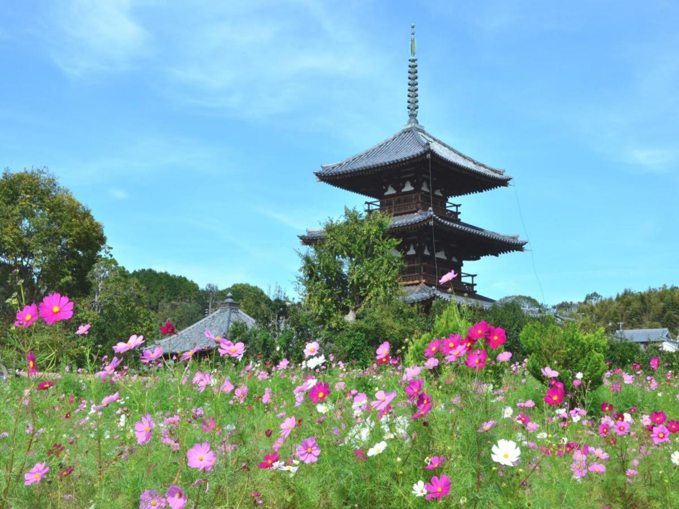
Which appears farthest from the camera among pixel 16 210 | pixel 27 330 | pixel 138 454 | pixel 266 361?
pixel 16 210

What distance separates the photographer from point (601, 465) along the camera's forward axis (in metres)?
2.94

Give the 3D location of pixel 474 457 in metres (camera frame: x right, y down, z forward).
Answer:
(0.60, 0.91, 2.63)

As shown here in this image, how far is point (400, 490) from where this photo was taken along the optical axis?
2521 millimetres

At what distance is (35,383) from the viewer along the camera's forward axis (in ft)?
6.75

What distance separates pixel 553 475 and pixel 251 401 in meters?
3.60

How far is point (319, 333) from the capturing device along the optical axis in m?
18.5

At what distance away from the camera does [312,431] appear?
3.38 meters

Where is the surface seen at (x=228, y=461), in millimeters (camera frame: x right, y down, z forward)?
(-468, 877, 2490)

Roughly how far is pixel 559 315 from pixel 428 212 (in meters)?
8.74

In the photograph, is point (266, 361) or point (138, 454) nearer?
point (138, 454)

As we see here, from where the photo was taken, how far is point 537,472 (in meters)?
3.13

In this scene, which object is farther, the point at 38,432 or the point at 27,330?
the point at 38,432

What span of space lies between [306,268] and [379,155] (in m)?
6.74

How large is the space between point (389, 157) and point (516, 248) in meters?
6.76

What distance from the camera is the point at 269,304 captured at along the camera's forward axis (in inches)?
773

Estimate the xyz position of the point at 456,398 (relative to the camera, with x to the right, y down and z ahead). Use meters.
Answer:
(0.57, 0.71, 2.88)

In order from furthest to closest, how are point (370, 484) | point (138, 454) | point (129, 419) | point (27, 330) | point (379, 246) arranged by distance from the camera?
point (379, 246) → point (129, 419) → point (138, 454) → point (370, 484) → point (27, 330)

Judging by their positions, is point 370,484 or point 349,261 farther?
point 349,261

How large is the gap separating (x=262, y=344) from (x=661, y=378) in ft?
31.8

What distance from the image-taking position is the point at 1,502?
2217 millimetres

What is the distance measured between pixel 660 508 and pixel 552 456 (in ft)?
2.34

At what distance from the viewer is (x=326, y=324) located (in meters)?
20.7
